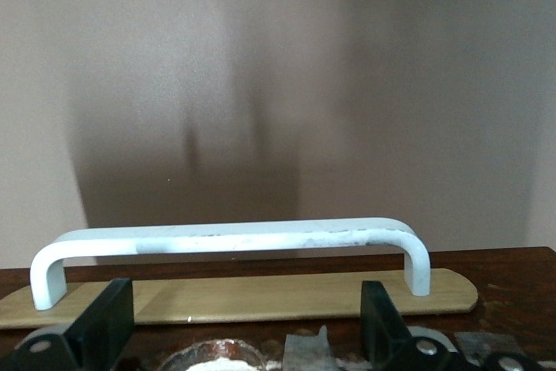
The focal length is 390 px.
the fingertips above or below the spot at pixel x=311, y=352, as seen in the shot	above
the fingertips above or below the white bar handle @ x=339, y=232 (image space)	below
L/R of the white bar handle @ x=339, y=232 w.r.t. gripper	right
